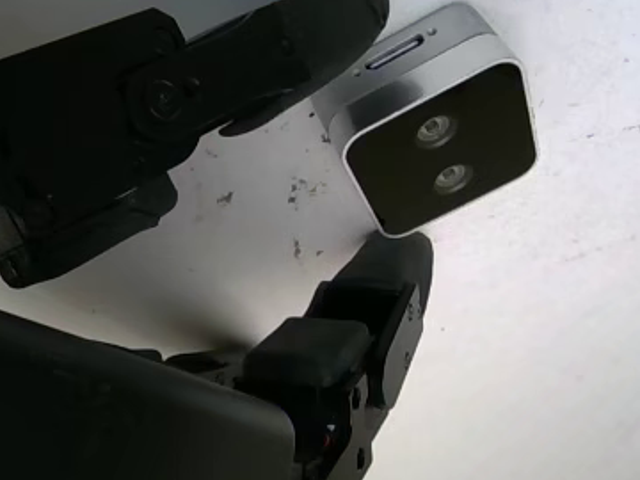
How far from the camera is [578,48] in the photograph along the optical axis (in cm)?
16.2

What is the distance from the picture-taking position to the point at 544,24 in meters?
0.15

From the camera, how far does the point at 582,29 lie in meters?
0.16

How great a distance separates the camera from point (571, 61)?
0.16 metres

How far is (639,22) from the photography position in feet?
0.53

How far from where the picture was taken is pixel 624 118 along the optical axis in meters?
0.18

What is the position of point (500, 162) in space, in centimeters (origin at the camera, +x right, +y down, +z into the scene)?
(3.7, -1.6, 14.9)

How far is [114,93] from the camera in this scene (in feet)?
0.27

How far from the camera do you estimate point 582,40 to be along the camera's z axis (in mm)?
160

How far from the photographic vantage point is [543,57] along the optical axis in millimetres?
161

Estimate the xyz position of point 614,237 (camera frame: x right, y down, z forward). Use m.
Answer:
(0.087, -0.001, 0.219)
